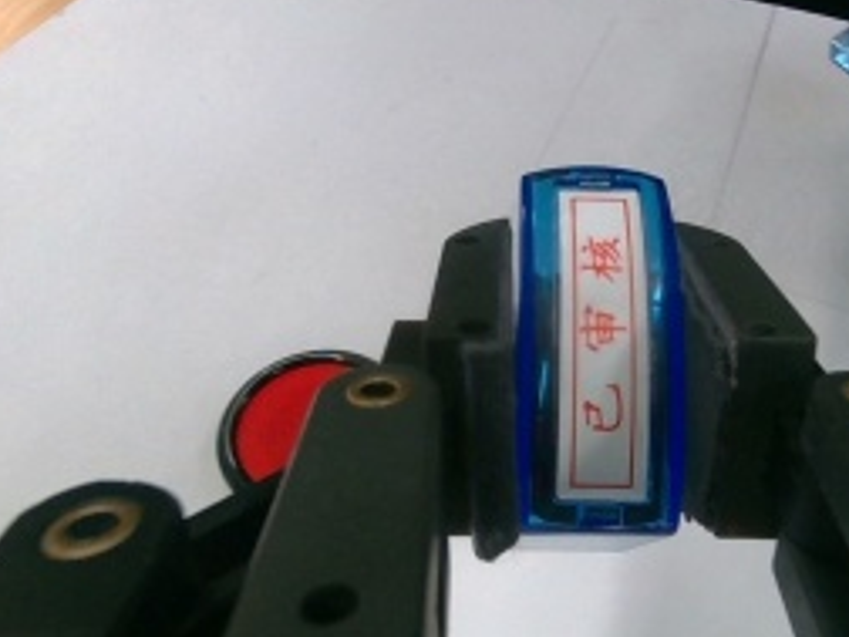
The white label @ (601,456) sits 3.9 in from the camera.
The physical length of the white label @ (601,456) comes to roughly 1.7 in.
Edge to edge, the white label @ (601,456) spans 0.4 in.
